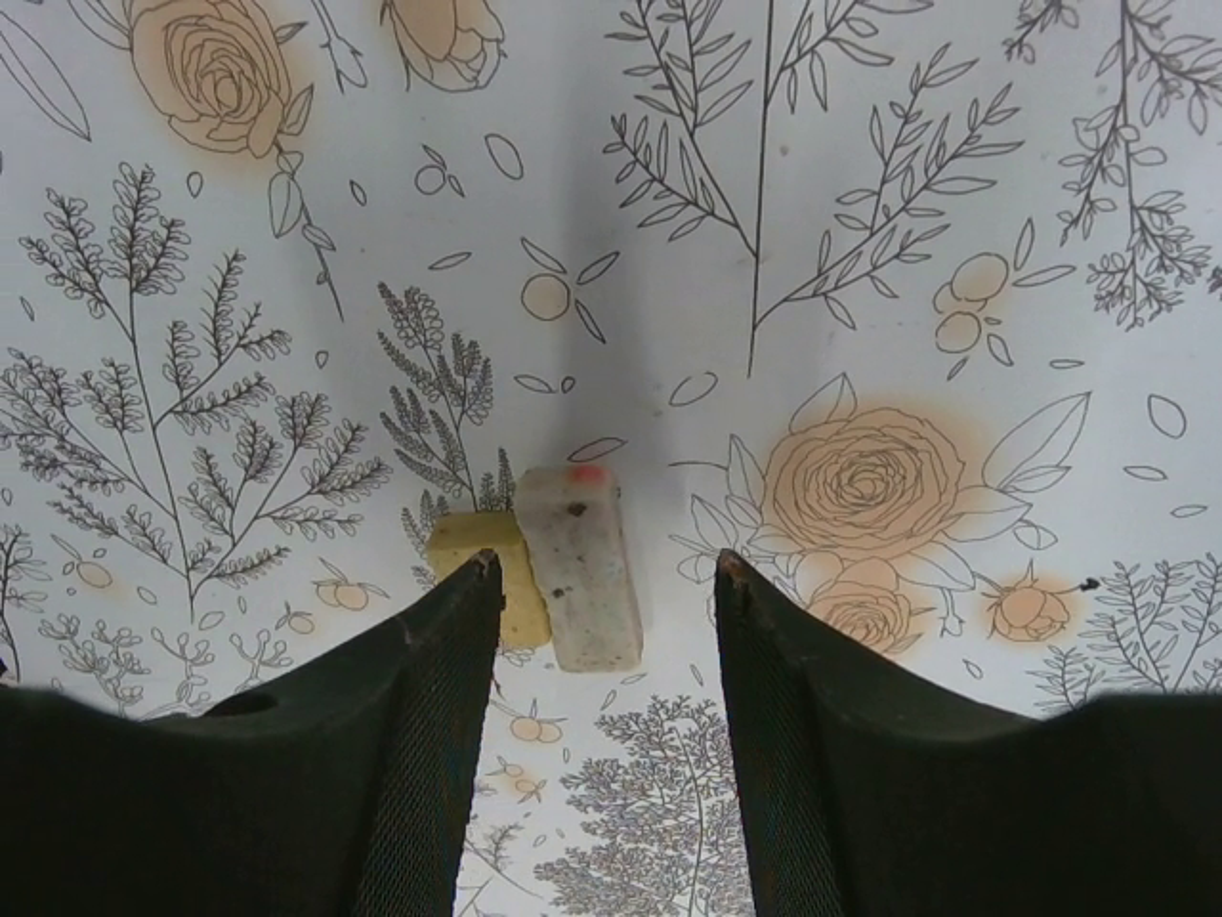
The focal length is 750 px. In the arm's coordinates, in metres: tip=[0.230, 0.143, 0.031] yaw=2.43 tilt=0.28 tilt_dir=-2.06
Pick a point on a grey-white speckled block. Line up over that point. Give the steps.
Grey-white speckled block: at (583, 564)
Spot straight below the gripper: (608, 535)
Gap right in the picture ≈ -0.005 m
Gap up in the picture ≈ -0.008 m
Picture right, in the arm's axes = (cos(yaw), sin(yaw)) = (cos(2.43), sin(2.43)) = (-0.757, 0.653)
Picture up, in the arm's axes = (-sin(yaw), cos(yaw)) = (-0.653, -0.757)
Move = gap right × picture right + gap up × picture up = -0.005 × (-0.757, 0.653) + (-0.008) × (-0.653, -0.757) = (0.009, 0.003) m
New position = tip + move = (0.230, 0.143) + (0.009, 0.003) = (0.239, 0.146) m
Distance to move = √(0.009² + 0.003²) = 0.009 m
Lined up already (within 0.02 m)? 0.009 < 0.02, so yes
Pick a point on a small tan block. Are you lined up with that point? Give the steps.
Small tan block: at (524, 604)
Spot straight below the gripper: (608, 535)
Gap right in the picture ≈ -0.019 m
Gap up in the picture ≈ -0.021 m
Picture right, in the arm's axes = (cos(yaw), sin(yaw)) = (cos(2.43), sin(2.43)) = (-0.757, 0.653)
Picture up, in the arm's axes = (-sin(yaw), cos(yaw)) = (-0.653, -0.757)
Move = gap right × picture right + gap up × picture up = -0.019 × (-0.757, 0.653) + (-0.021) × (-0.653, -0.757) = (0.028, 0.003) m
New position = tip + move = (0.230, 0.143) + (0.028, 0.003) = (0.258, 0.146) m
Distance to move = √(0.028² + 0.003²) = 0.028 m
Lined up (within 0.02 m)? 0.028 ≥ 0.02, so no
